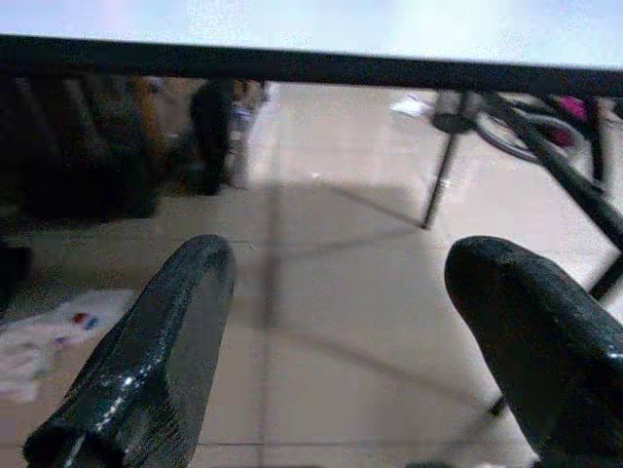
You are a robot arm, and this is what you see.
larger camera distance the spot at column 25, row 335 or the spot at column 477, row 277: The spot at column 25, row 335
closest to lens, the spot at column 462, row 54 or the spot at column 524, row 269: The spot at column 524, row 269
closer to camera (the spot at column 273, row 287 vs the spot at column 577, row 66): The spot at column 577, row 66
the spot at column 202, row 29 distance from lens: 28.4 centimetres
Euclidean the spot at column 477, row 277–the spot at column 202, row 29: 27.5 centimetres
